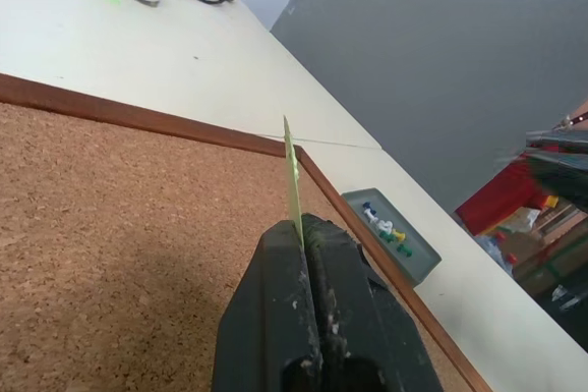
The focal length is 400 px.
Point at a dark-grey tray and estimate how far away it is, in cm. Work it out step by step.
Pixel: (418, 253)
Edges: (360, 189), (428, 273)
Apparent size = √((428 - 360)² + (273 - 189)²) = 108 px
Physical size ≈ 9.6 cm
Depth = focal length · physical size / apparent size = 400 · 9.6 / 108 = 35.6 cm
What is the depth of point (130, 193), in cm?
16.7
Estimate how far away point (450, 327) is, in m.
0.30
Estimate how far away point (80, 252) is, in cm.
13.2
